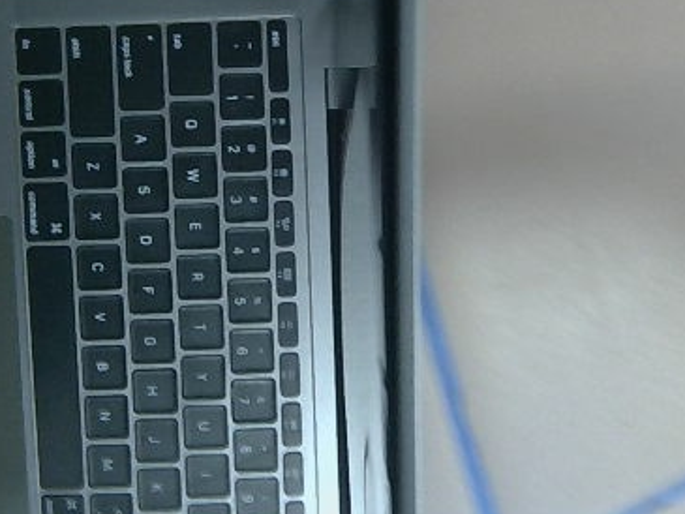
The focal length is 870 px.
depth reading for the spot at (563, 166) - 0.43 metres
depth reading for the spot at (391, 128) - 0.13 metres
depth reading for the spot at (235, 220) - 0.29 metres
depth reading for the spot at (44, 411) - 0.30 metres
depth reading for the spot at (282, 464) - 0.30 metres
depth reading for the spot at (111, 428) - 0.30 metres
